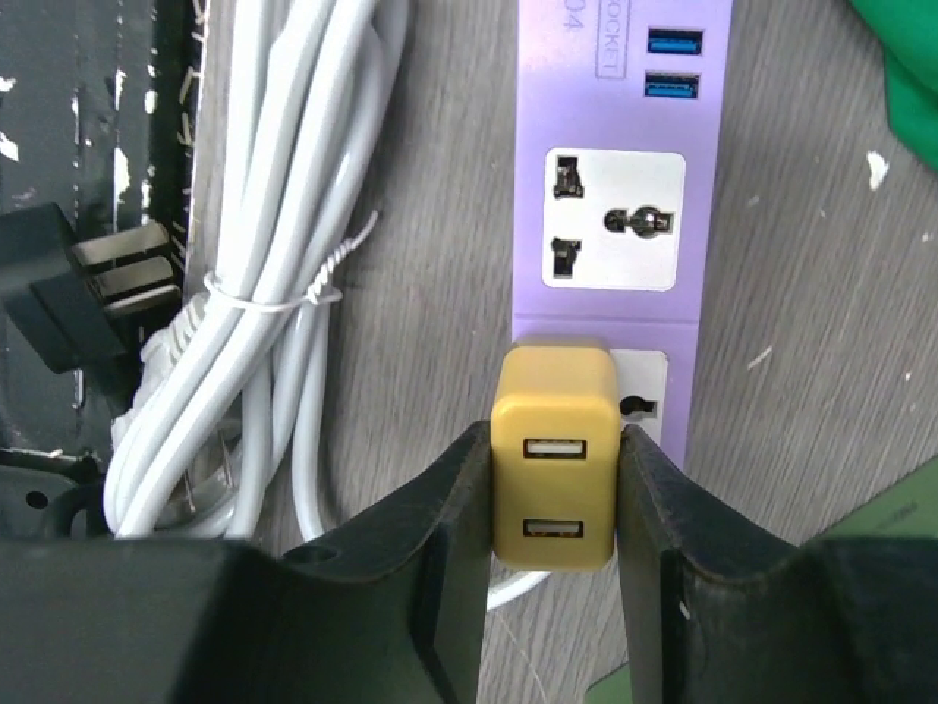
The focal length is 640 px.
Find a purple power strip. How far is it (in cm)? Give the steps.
Position in the image: (588, 62)
Edges: (514, 228), (709, 233)
Apparent span = sqrt((709 - 514)^2 + (233 - 228)^2) = 195 px
Actual span ≈ 4.7 cm
Depth = focal length * actual span / apparent span = 640 * 4.7 / 195 = 15.4 cm
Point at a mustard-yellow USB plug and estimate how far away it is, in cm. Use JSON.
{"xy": [557, 411], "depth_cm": 12.3}
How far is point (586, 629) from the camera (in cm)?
22.9
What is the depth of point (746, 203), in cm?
18.6
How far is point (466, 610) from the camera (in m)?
0.11
